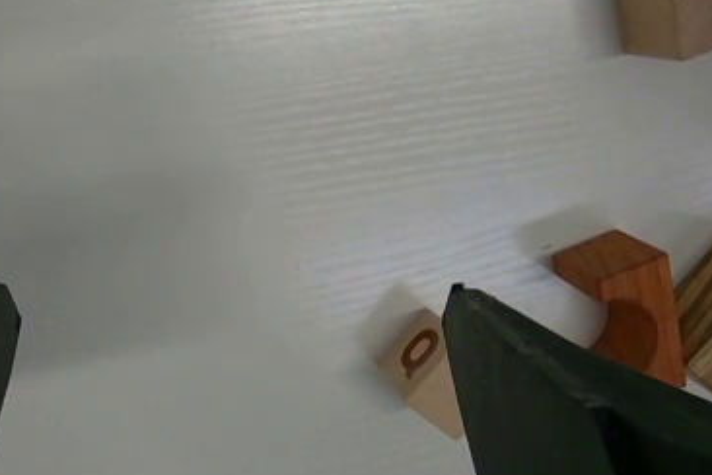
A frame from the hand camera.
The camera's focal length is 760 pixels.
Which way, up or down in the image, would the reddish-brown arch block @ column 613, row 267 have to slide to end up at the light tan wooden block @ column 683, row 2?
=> up
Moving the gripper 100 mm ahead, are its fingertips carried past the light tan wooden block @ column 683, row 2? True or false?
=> false
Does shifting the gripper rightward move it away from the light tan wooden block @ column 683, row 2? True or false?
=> false
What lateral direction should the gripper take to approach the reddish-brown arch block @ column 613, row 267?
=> right
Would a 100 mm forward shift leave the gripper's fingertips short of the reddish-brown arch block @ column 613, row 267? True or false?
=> false
